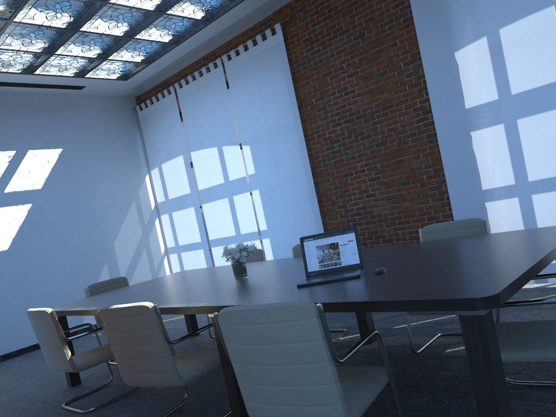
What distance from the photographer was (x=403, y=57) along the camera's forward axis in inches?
216

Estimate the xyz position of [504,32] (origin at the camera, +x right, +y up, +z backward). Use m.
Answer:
(2.21, 1.90, -4.69)

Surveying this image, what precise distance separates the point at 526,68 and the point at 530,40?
0.25 m

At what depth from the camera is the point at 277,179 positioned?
6.99 meters

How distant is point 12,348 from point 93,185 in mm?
2898

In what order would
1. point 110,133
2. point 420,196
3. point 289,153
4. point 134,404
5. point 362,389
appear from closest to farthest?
point 362,389, point 134,404, point 420,196, point 289,153, point 110,133

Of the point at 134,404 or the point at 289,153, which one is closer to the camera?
the point at 134,404

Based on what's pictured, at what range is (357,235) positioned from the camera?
3.11 meters

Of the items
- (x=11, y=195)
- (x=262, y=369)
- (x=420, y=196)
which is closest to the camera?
(x=262, y=369)

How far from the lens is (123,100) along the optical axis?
9.00 m

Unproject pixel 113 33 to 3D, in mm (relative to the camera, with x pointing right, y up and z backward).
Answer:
(-2142, 2534, -6275)

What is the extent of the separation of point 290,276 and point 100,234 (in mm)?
5773

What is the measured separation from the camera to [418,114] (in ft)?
18.0

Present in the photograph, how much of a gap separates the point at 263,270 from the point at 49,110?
5718 millimetres

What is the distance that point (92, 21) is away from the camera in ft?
19.1

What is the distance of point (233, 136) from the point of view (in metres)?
7.44

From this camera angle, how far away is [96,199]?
8.36 meters

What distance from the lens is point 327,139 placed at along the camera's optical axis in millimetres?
6376

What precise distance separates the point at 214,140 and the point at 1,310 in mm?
4068

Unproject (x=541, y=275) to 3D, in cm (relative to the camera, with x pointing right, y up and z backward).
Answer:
(146, -27, -267)

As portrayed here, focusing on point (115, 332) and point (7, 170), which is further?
point (7, 170)

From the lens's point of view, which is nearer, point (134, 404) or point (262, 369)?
point (262, 369)

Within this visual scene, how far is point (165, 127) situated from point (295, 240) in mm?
3399
